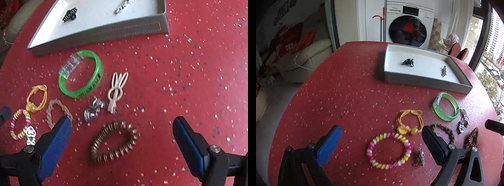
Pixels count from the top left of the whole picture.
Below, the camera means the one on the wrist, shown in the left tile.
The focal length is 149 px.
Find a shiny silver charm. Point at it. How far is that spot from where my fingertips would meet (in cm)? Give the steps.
Where the fingertips would meet: pixel (122, 120), depth ~ 12.9 cm
Shiny silver charm: pixel (94, 108), depth ~ 18.0 cm
Ahead = object depth - fingertip depth = 18.0 - 12.9 = 5.1 cm
Right of the fingertips ~ -3.5 cm
Down from the fingertips ~ 0.1 cm
Straight-line distance = sqrt(ahead**2 + right**2 + down**2) = sqrt(5.1**2 + (-3.5)**2 + 0.1**2) = 6.2 cm
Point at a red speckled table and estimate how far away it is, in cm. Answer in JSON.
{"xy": [222, 35], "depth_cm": 16.4}
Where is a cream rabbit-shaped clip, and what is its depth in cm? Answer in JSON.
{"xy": [116, 92], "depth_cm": 18.2}
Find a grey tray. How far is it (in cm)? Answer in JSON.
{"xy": [101, 32], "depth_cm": 21.7}
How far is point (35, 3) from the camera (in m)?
0.996
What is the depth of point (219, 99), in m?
0.133
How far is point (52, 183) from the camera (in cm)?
15.6
